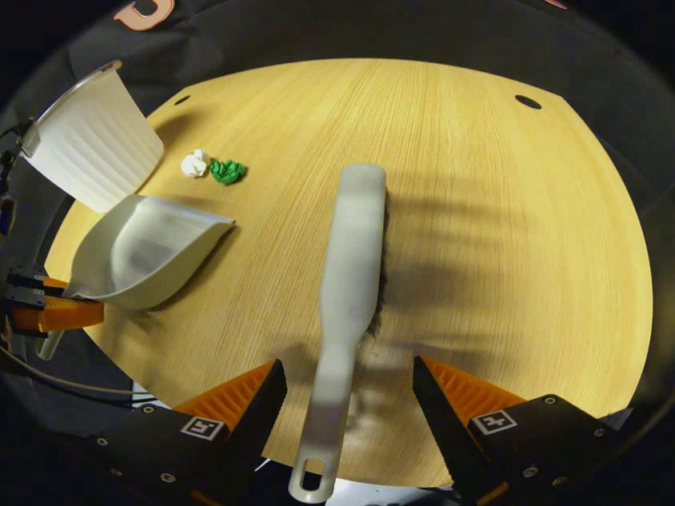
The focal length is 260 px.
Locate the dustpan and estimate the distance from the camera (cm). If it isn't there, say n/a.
x=147, y=252, 24.6 centimetres
